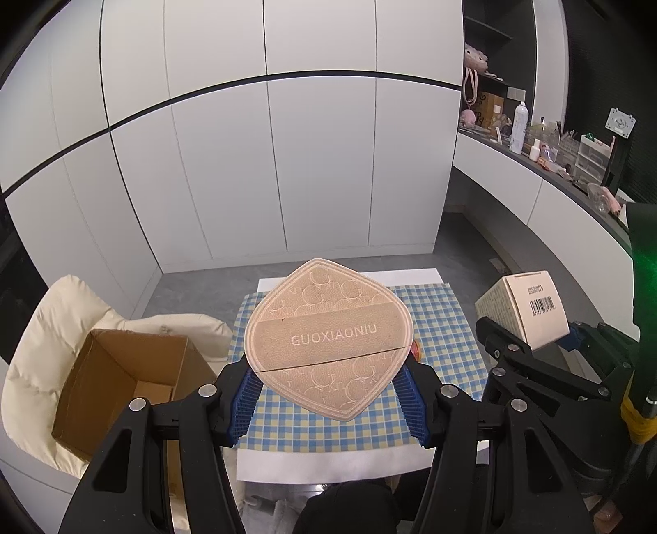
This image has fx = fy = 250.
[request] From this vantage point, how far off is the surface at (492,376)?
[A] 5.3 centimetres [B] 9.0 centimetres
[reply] [B] 9.0 centimetres
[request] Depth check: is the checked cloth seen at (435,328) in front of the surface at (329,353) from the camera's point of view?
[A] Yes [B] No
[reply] [B] No
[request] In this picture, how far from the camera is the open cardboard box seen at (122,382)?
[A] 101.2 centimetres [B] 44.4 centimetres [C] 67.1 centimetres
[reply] [B] 44.4 centimetres
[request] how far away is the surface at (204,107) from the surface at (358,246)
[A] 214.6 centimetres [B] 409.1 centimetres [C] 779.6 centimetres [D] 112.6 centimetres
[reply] [D] 112.6 centimetres
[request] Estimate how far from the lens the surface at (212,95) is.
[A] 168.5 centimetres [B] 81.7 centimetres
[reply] [B] 81.7 centimetres
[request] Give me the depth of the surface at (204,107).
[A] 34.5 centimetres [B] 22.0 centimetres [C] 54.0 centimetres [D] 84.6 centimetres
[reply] [D] 84.6 centimetres
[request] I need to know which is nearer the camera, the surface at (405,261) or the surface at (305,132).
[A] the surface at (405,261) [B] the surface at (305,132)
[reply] [B] the surface at (305,132)
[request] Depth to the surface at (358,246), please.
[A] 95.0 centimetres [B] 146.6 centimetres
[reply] [B] 146.6 centimetres
